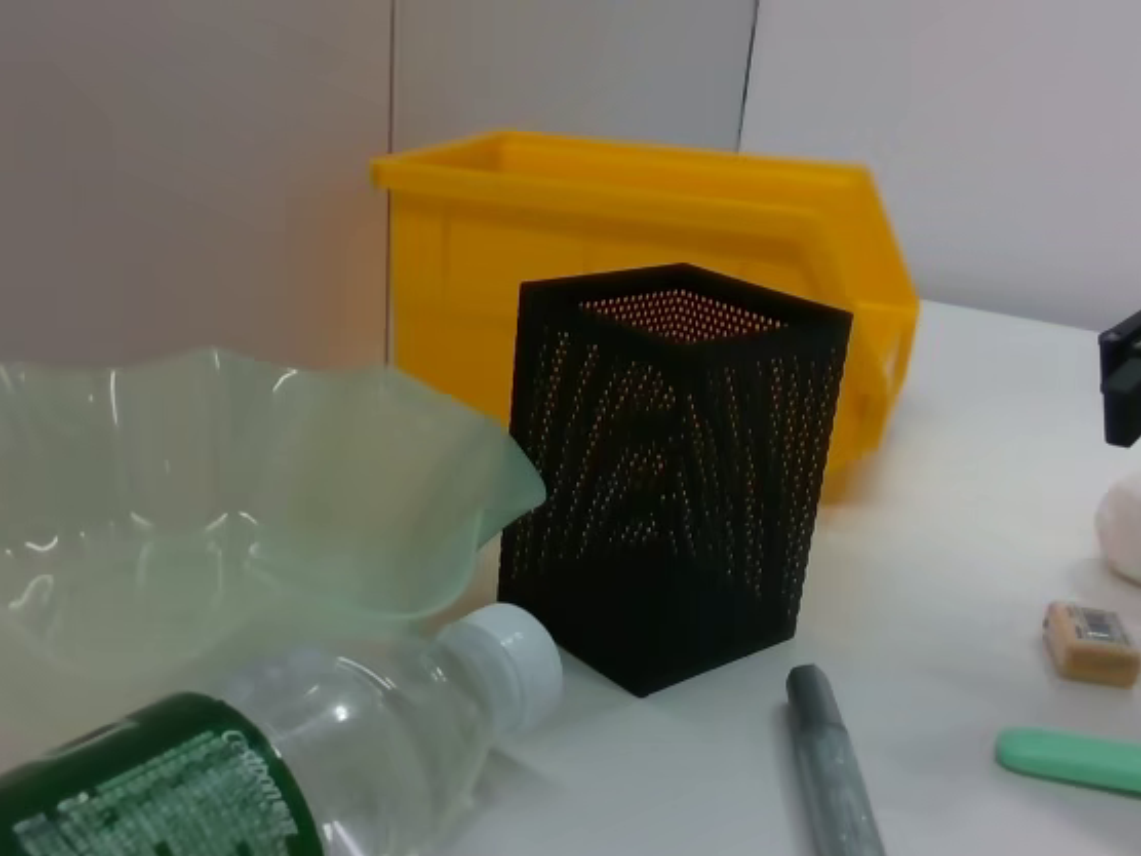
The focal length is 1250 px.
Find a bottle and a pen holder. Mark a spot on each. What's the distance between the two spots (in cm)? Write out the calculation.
Bottle: pixel (222, 832), depth ≈ 21.6 cm
Pen holder: pixel (674, 388), depth ≈ 33.0 cm
Difference across the image ≈ 12.7 cm
Depth difference = 33.0 − 21.6 = 11.4 cm
Total distance = √(difference across the image² + depth difference²) = √(12.7² + 11.4²) = 17.1 cm
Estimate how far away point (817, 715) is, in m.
0.346
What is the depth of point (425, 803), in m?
0.265
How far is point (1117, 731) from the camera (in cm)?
37.0
